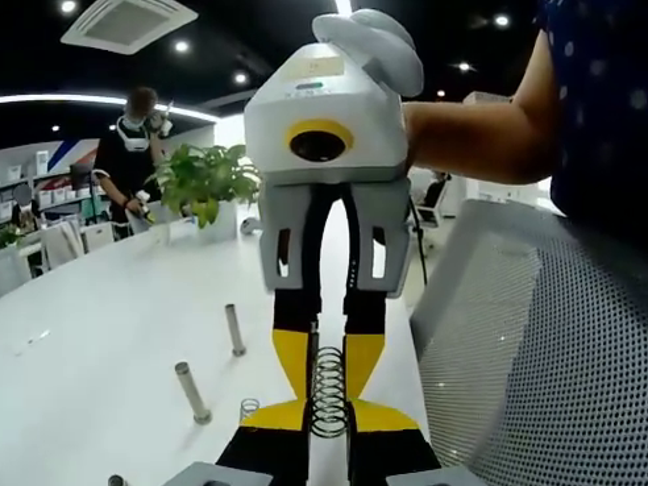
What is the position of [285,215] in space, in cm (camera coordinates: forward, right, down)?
(15.0, -2.1, -1.5)

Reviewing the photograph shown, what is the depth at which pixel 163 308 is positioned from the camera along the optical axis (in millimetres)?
384

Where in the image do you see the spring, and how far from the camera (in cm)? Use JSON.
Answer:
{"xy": [331, 387], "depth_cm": 13.6}

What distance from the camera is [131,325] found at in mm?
326

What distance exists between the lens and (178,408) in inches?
7.38

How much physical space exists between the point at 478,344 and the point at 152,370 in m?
0.331

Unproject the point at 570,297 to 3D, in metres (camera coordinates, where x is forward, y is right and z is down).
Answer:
(0.129, 0.165, 0.031)

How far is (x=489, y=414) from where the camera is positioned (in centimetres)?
15.9

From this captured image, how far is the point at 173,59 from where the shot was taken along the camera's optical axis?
2.709 metres

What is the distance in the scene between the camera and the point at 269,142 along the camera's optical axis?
110 mm

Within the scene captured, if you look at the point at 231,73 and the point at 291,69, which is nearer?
the point at 291,69

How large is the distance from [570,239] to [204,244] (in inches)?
34.31

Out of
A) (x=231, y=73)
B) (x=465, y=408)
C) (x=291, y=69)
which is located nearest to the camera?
(x=291, y=69)

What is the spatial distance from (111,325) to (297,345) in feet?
1.227

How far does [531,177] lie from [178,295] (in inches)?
21.42

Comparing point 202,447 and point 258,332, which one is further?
point 258,332

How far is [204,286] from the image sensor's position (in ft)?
1.548

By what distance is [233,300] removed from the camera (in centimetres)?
41.0
